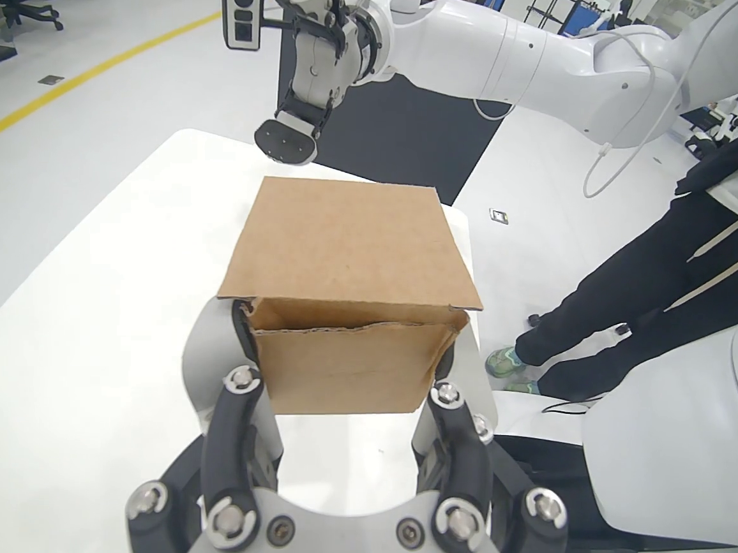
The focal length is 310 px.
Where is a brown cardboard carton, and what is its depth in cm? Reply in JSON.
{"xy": [353, 279], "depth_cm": 10.0}
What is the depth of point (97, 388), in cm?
30.8
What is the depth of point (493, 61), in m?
0.32
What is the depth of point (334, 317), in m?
0.10
